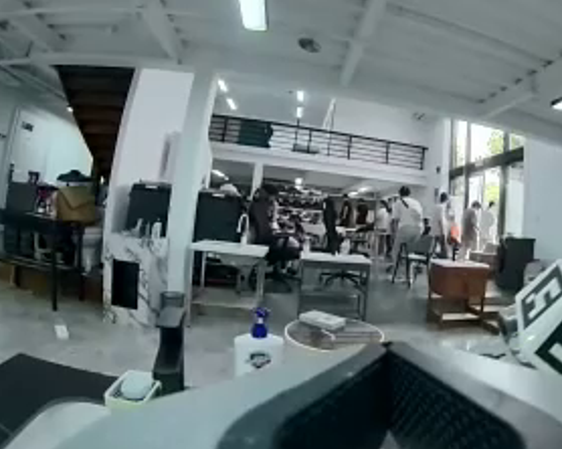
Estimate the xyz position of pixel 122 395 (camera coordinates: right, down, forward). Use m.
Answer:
(-0.311, 0.316, 0.546)

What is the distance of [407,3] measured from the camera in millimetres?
1892

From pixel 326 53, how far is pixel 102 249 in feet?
10.807

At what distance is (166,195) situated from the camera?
11.222 feet

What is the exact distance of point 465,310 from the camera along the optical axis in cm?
326.2

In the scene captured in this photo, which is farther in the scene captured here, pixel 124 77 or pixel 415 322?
pixel 124 77

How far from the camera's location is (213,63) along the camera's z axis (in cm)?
328.7

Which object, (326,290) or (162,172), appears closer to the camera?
(326,290)

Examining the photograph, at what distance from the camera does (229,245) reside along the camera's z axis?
3.249 m

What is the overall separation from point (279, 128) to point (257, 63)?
1.644 m

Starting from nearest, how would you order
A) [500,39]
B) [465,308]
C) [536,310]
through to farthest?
[536,310] < [500,39] < [465,308]

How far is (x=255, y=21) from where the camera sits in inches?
84.05

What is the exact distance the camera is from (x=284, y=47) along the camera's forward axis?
3029 mm

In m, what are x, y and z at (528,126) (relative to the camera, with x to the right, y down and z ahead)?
(3.332, -1.357, 3.130)

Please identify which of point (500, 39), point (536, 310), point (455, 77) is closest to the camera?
point (536, 310)

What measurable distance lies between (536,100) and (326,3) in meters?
2.886

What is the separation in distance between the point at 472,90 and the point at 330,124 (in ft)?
7.098

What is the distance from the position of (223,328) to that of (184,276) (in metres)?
0.669

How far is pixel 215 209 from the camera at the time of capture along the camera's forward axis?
11.259 ft

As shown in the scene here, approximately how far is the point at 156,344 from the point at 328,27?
3143 mm

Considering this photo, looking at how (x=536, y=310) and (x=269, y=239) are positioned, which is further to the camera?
(x=269, y=239)

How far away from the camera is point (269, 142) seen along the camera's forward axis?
4887 millimetres

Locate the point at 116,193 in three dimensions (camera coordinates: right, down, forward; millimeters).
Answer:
(-1898, -329, 3507)
